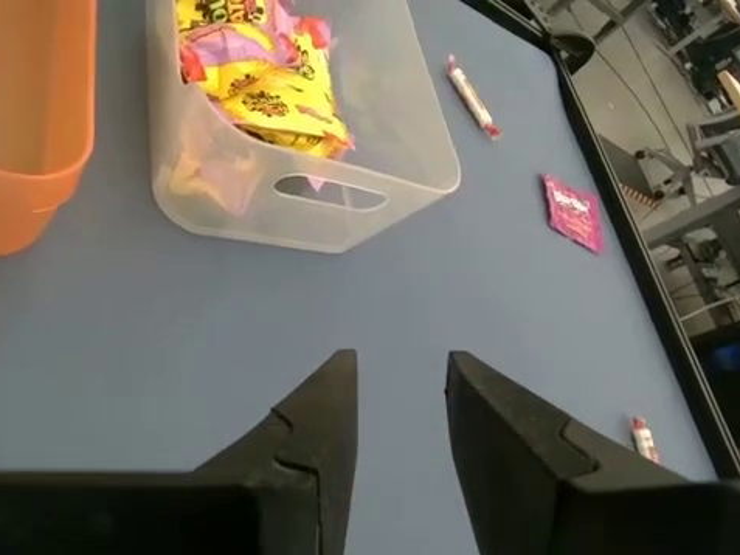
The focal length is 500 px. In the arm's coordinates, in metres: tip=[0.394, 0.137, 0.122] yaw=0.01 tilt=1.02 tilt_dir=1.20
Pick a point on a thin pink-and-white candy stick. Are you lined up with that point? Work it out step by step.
Thin pink-and-white candy stick: at (456, 75)
Spot straight below the gripper: (216, 469)
Gap right in the picture ≈ 0.175 m
Gap up in the picture ≈ 0.377 m
Picture right, in the arm's axes = (cos(yaw), sin(yaw)) = (cos(0.01), sin(0.01)) = (1.000, 0.010)
Picture up, in the arm's axes = (-sin(yaw), cos(yaw)) = (-0.010, 1.000)
Move = gap right × picture right + gap up × picture up = 0.175 × (1.000, 0.010) + 0.377 × (-0.010, 1.000) = (0.171, 0.379) m
Target = tip + move = (0.394, 0.137) + (0.171, 0.379) = (0.565, 0.516) m
Length of the move = √(0.171² + 0.379²) = 0.416 m
Lined up (within 0.02 m)? 0.416 ≥ 0.02, so no
